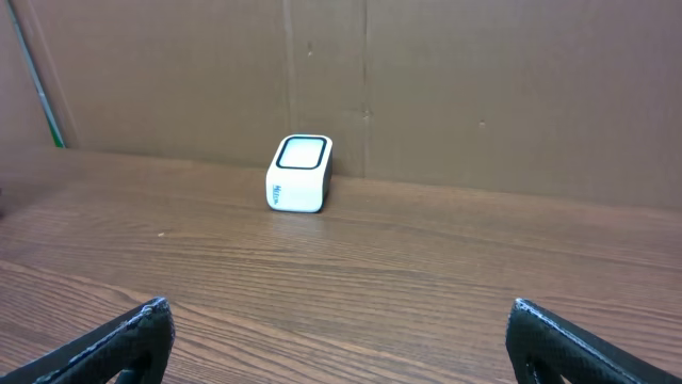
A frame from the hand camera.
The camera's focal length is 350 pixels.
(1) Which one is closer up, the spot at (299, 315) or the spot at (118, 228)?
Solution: spot at (299, 315)
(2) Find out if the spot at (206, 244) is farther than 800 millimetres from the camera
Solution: no
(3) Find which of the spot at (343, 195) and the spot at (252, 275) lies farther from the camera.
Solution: spot at (343, 195)
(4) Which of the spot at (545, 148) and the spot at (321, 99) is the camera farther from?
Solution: spot at (321, 99)
